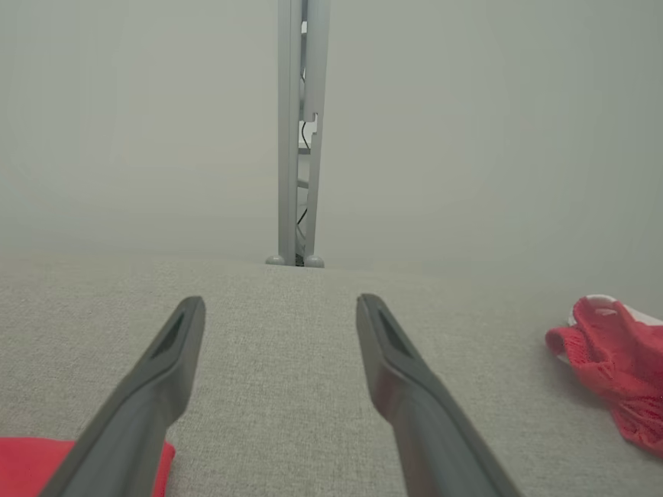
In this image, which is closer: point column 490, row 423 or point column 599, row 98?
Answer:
point column 490, row 423
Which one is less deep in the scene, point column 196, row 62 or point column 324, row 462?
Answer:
point column 324, row 462
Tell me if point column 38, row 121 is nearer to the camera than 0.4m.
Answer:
nope
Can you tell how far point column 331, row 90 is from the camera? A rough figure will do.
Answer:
0.62m
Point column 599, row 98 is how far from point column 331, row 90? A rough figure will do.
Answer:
0.40m
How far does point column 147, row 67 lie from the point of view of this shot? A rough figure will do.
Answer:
0.58m
